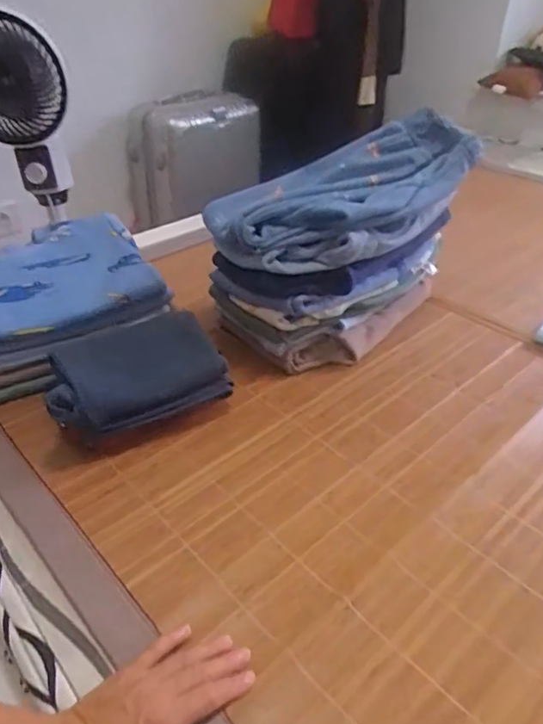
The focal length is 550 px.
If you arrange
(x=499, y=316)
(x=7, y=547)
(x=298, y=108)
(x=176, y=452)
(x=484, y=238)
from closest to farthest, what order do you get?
(x=7, y=547)
(x=176, y=452)
(x=499, y=316)
(x=484, y=238)
(x=298, y=108)

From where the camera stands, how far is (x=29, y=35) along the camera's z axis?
2.955 feet

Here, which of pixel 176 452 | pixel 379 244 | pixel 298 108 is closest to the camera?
pixel 176 452

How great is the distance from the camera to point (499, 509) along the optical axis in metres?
0.597

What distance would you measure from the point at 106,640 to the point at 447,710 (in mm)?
290

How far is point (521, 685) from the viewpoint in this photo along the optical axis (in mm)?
449

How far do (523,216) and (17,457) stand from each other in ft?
3.563

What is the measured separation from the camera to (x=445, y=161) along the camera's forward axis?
75.3cm

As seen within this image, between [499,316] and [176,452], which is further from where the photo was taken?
[499,316]

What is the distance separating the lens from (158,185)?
161.2cm

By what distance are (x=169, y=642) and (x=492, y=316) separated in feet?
2.358

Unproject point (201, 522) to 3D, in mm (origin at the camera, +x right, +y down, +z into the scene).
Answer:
(-74, 170, 564)

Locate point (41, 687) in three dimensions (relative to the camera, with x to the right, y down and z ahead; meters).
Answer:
(-0.192, 0.272, 0.432)

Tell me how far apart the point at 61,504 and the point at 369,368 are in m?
0.450

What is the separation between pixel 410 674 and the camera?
453 millimetres

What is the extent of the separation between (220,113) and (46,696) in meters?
1.478

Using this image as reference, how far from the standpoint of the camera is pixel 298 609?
0.493m

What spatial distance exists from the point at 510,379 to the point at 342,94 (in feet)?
3.680

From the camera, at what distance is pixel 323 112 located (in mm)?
1624

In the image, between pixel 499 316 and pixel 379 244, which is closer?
pixel 379 244

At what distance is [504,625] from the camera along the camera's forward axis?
1.612ft

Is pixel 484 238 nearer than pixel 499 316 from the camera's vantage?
No

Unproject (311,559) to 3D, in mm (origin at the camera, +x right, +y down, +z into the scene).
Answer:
(38, 196, 536)
